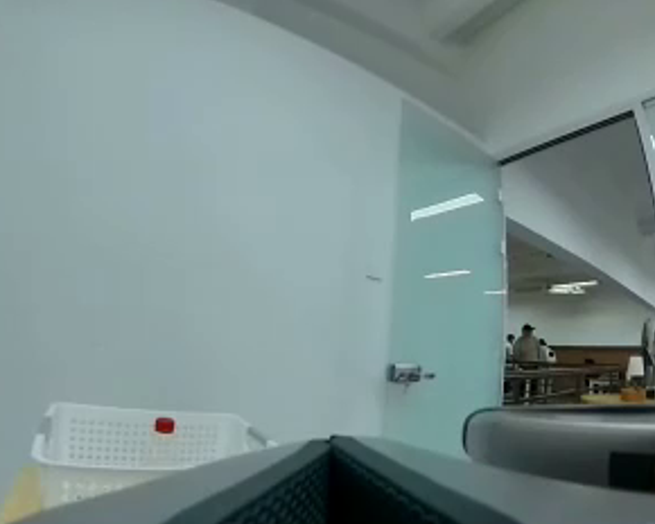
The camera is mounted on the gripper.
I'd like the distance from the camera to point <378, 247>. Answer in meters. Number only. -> 1.56
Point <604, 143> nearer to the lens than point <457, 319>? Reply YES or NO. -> NO
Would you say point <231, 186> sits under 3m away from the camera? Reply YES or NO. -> YES
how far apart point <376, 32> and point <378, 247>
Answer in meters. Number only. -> 1.57
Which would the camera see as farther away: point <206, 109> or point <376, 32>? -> point <376, 32>
